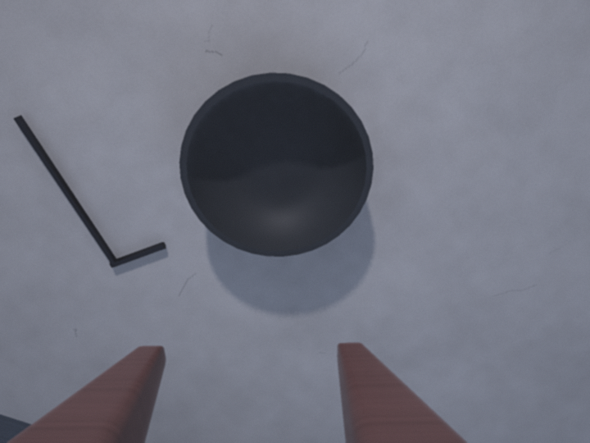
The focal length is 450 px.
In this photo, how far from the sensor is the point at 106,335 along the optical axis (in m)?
0.258

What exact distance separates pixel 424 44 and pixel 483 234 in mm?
102

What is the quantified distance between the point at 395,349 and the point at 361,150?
136 millimetres

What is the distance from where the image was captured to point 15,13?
18.3 centimetres

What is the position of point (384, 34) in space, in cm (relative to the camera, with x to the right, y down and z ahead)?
(3.8, -7.9, 19.0)

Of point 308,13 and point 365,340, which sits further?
point 365,340

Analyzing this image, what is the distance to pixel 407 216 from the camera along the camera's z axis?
0.749 feet

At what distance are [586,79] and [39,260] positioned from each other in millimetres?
280

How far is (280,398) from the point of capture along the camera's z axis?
0.283m

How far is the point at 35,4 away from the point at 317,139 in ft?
0.422

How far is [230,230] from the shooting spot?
20.6cm

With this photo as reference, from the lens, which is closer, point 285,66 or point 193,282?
point 285,66

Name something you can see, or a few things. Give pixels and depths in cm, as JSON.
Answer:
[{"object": "bowl", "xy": [276, 164], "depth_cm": 21.0}, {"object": "hex key", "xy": [78, 205], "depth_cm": 21.8}]

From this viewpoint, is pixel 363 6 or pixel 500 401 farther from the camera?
pixel 500 401

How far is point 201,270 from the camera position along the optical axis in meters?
0.240

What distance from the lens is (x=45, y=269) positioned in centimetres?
23.7

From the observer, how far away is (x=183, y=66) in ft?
0.635

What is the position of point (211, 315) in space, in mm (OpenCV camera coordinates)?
(-48, 53, 253)
